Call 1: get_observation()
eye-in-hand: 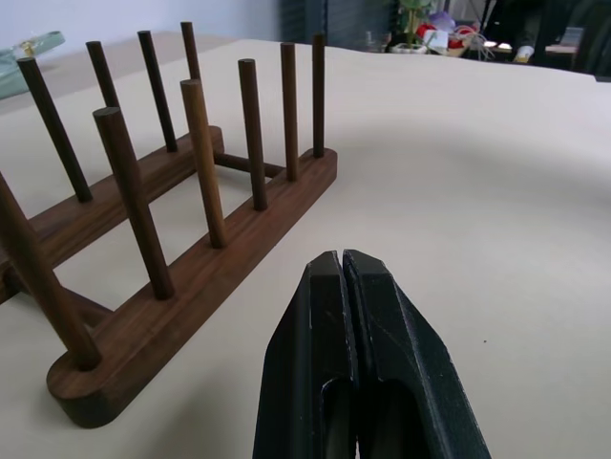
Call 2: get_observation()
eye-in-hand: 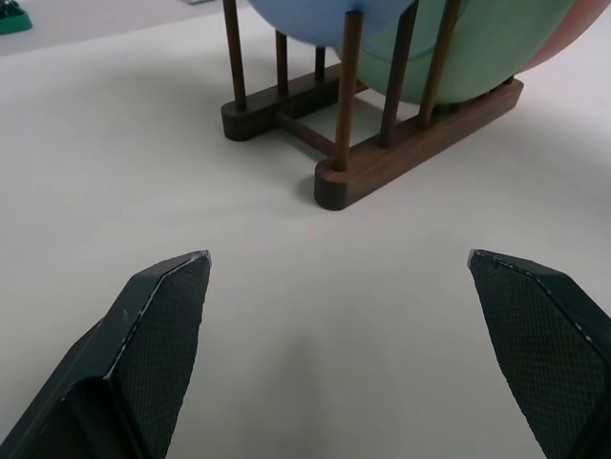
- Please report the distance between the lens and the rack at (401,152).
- 22.0 cm, roughly.
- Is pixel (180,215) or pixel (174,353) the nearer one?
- Pixel (174,353) is closer to the camera.
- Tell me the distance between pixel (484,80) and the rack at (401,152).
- About 6.5 cm.
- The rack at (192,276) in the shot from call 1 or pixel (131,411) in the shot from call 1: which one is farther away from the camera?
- That's the rack at (192,276) in the shot from call 1.
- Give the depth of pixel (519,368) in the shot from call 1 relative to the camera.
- It's 14.4 cm away.
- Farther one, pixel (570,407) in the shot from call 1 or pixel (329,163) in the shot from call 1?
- Pixel (329,163) in the shot from call 1 is further.
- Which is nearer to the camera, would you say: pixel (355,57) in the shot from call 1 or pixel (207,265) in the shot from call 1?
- Pixel (207,265) in the shot from call 1 is the nearer one.
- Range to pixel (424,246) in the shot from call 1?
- Roughly 20.5 cm.
